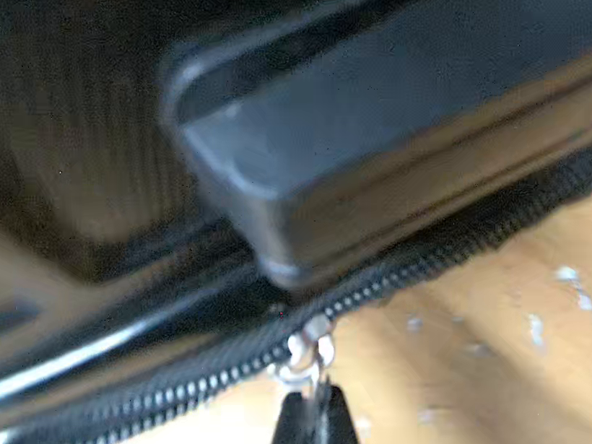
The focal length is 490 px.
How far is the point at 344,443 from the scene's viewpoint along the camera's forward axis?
85 millimetres

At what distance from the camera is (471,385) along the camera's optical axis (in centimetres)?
17.9

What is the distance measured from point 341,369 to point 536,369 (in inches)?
2.69

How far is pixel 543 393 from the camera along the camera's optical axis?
0.585 ft

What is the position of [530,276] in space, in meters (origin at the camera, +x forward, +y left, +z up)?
(0.192, -0.089, -0.018)

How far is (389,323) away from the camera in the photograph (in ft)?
0.613

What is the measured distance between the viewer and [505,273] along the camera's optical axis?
19.3 cm

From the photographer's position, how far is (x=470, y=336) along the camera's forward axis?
7.27 inches

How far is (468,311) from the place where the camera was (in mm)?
188

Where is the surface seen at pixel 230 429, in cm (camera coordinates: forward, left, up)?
(17.4, 2.2, -6.3)

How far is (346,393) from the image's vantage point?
0.586 feet

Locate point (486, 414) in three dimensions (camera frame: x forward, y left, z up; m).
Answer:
(0.176, -0.064, -0.059)

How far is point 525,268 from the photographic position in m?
0.193
